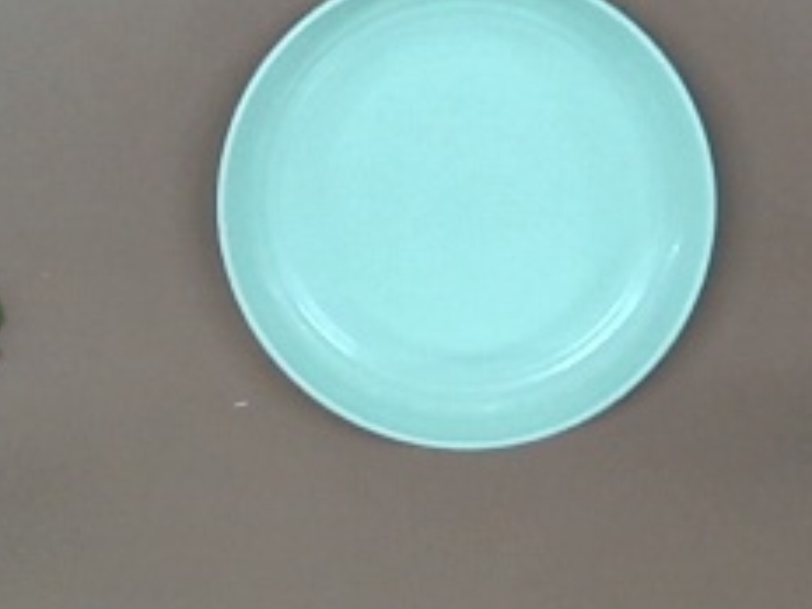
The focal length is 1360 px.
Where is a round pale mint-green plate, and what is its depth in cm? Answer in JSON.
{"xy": [467, 155], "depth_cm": 55.6}
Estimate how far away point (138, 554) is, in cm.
59.7
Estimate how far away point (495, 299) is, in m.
0.567
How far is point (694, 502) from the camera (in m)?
0.585
